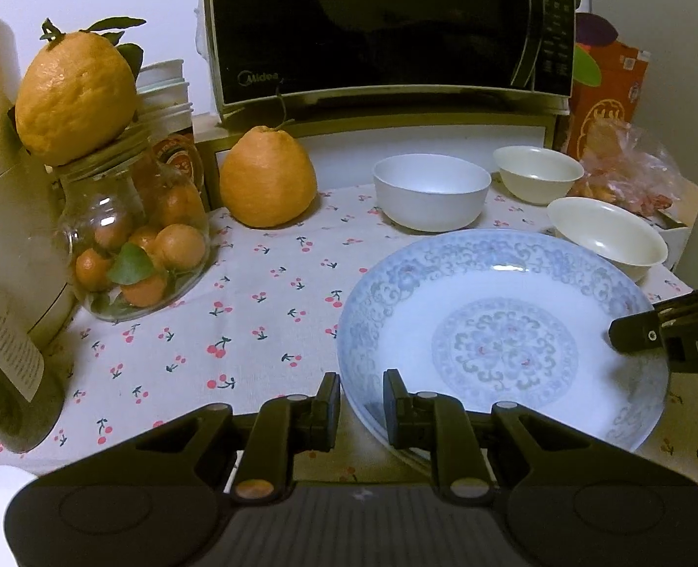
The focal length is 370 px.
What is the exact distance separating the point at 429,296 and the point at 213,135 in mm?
325

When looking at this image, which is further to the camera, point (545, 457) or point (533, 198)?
point (533, 198)

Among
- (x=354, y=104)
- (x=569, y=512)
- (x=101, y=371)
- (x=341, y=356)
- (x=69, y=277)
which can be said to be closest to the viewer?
(x=569, y=512)

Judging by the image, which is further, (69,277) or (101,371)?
(69,277)

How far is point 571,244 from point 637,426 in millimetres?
129

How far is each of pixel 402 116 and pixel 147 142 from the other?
290 mm

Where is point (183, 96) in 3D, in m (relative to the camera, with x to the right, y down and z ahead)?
(-0.160, -0.181, 0.293)

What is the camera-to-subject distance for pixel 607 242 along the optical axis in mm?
274

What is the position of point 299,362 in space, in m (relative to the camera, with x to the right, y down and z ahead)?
(-0.028, 0.045, 0.203)

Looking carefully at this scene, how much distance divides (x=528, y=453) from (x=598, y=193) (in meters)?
0.642

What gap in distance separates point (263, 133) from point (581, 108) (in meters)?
0.559

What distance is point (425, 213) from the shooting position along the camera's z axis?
0.291m

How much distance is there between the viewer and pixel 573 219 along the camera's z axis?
280 mm

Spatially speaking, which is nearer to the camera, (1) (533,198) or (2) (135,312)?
(2) (135,312)

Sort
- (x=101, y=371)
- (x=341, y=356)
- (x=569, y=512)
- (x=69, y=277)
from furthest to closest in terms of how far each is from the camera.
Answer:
(x=69, y=277) → (x=101, y=371) → (x=341, y=356) → (x=569, y=512)

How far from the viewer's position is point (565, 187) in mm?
336

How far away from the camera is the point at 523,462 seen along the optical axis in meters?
0.063

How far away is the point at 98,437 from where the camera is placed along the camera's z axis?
157 mm

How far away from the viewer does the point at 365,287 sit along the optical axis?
0.663 feet

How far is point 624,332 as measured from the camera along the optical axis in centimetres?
15.1

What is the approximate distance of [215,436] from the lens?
0.253 ft

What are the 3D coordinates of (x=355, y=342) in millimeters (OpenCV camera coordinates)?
(3, 29, 178)

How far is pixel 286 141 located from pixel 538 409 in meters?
0.285
